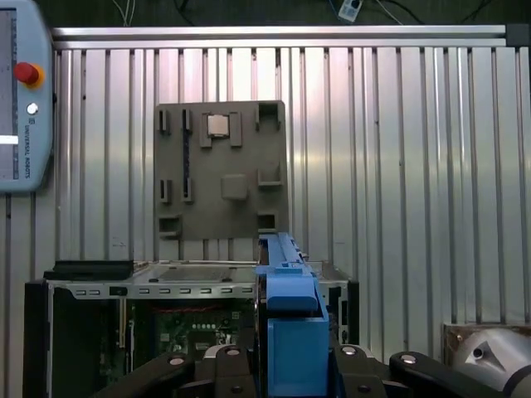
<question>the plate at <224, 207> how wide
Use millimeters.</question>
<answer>209 millimeters.</answer>
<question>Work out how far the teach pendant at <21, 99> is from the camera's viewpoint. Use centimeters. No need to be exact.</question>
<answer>49 centimeters.</answer>
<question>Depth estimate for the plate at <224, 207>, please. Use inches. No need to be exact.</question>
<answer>20 inches.</answer>
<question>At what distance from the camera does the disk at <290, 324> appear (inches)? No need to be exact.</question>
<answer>5 inches.</answer>
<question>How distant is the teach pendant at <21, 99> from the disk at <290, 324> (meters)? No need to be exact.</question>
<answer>0.57 meters.</answer>
